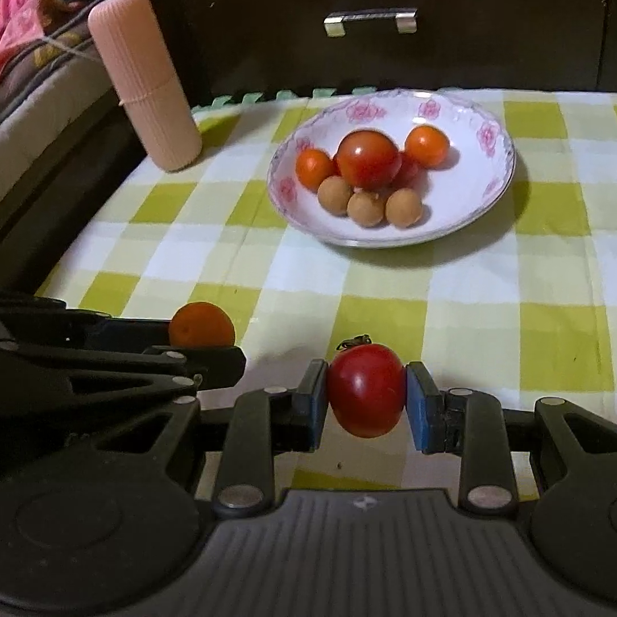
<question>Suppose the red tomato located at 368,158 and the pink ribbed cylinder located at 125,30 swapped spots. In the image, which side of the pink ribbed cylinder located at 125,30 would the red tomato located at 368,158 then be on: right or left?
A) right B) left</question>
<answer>B</answer>
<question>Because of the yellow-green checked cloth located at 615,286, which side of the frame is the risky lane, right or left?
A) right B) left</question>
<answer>A</answer>
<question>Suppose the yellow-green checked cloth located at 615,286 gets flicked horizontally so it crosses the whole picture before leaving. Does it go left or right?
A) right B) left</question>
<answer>B</answer>
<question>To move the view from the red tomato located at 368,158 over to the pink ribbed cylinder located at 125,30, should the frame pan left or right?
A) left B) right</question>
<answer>A</answer>
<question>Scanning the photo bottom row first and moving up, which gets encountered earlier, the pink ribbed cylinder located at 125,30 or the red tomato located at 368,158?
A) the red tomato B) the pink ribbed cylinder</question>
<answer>A</answer>
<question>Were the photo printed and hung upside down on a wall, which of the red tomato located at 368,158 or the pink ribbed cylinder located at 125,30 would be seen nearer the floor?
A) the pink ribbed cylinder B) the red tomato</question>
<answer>A</answer>
